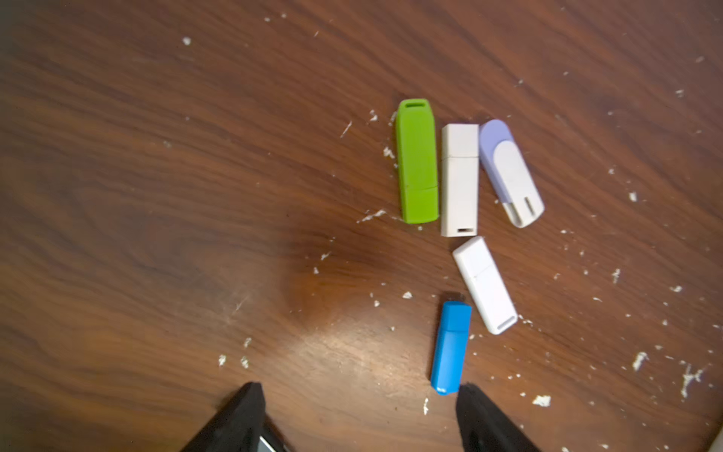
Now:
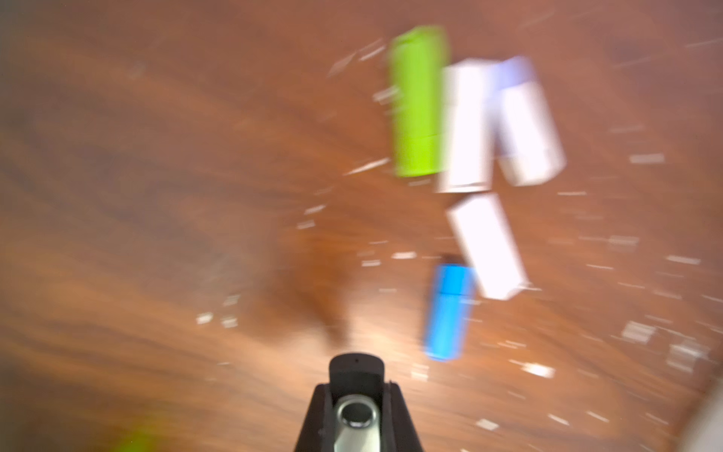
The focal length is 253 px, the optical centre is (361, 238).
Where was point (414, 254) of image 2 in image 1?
[417, 294]
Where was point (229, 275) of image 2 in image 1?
[247, 319]
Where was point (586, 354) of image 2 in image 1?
[590, 385]
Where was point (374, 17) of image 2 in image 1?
[375, 90]
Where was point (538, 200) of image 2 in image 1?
[531, 239]
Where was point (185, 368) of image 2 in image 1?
[203, 409]
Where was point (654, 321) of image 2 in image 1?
[655, 350]
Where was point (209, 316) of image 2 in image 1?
[227, 359]
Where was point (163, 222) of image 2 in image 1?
[189, 273]
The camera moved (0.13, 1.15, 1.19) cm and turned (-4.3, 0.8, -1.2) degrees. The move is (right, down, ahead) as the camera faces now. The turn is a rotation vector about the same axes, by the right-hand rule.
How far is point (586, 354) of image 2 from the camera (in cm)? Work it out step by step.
In image 1: (590, 385)
Lens distortion: small, but non-square pixels can throw off triangulation
Depth ≈ 18.0 cm
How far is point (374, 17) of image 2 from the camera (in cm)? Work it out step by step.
In image 1: (375, 90)
Lens distortion: small, but non-square pixels can throw off triangulation
Depth ≈ 11.2 cm
